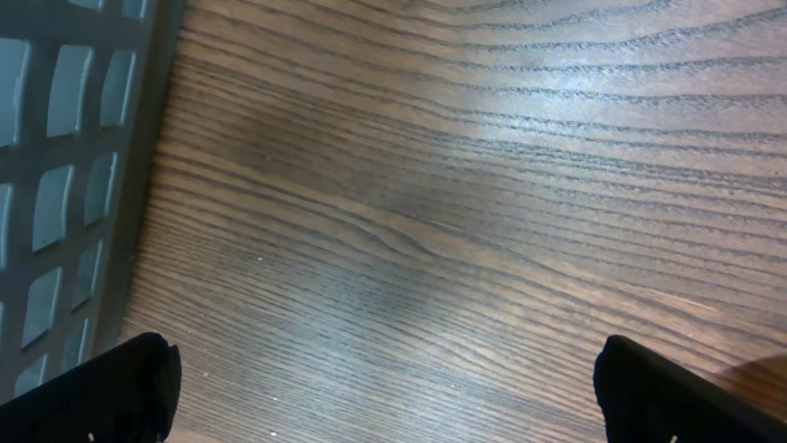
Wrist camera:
### Does the ray from the fingers go within 5 centimetres of the grey plastic lattice basket at column 66, row 35?
No

### How far ahead along the tool axis is the grey plastic lattice basket at column 66, row 35 from the TCP (centimetres)? Number only.
4.5

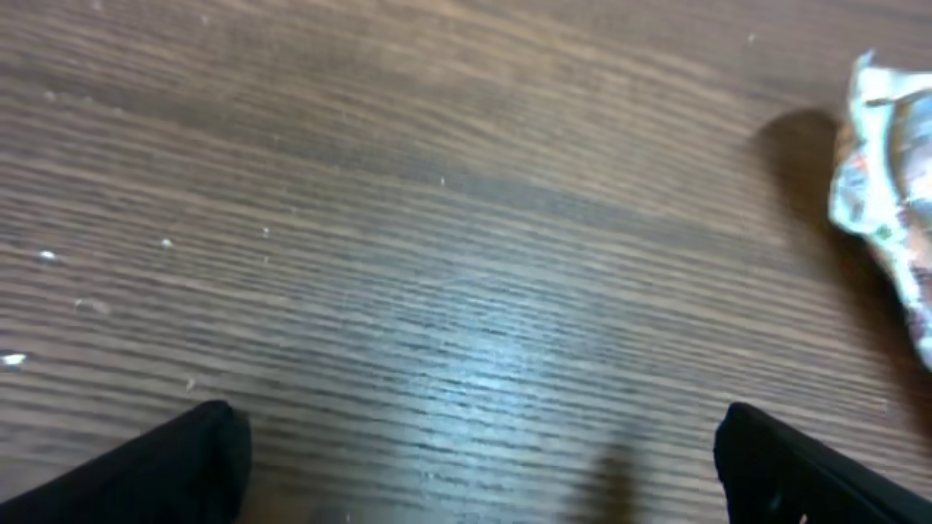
### How far ahead along the tool axis is the tissue packet at column 881, row 182 from the TCP (centimetres)? Number only.
8.2

